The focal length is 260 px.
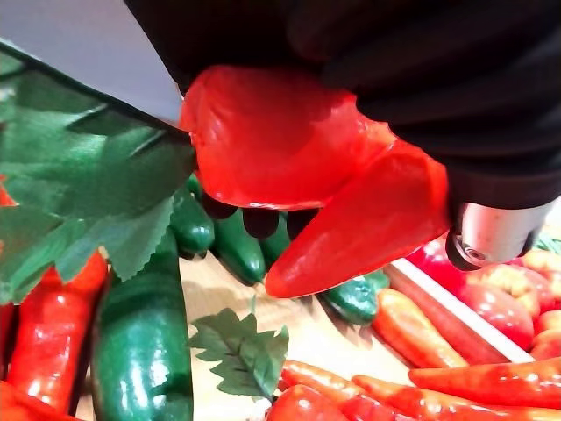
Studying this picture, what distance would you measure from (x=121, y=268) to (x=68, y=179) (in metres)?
0.046

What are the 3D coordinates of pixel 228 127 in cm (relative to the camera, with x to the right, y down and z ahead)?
(-1.8, -2.7, 7.9)

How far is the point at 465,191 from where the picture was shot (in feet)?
0.225

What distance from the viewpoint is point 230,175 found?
87 millimetres

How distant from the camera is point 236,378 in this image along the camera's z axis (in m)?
0.165

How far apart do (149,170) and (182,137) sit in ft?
0.052

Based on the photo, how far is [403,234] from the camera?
8.4cm

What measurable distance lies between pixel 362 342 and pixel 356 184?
21.3cm

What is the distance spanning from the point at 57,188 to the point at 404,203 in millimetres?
108

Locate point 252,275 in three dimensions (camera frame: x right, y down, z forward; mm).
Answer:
(-32, 51, 240)

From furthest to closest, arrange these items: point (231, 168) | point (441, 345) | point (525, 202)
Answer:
point (441, 345)
point (231, 168)
point (525, 202)

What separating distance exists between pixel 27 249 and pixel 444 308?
318mm

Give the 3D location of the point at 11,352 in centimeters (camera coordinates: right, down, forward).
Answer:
(-13.8, 6.6, 13.0)

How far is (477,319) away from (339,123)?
11.08 inches

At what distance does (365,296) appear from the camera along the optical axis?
0.830ft

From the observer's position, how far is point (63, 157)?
8.0cm

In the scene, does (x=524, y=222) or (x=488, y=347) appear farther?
(x=488, y=347)

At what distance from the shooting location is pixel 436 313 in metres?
0.277

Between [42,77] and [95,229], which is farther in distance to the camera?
[95,229]

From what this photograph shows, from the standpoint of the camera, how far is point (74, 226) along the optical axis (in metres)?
0.094

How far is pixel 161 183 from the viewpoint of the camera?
9.1 cm

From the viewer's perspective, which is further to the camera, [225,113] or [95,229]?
[95,229]

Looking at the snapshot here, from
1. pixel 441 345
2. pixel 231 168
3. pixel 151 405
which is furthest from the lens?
pixel 441 345
